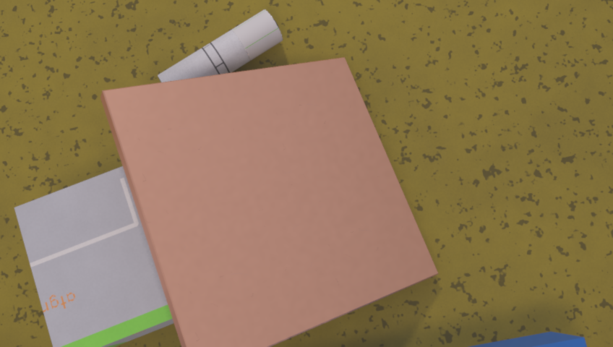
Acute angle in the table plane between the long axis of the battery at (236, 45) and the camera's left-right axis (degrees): 33
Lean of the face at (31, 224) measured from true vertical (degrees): 90
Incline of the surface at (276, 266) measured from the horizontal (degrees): 29
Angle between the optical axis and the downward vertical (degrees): 12
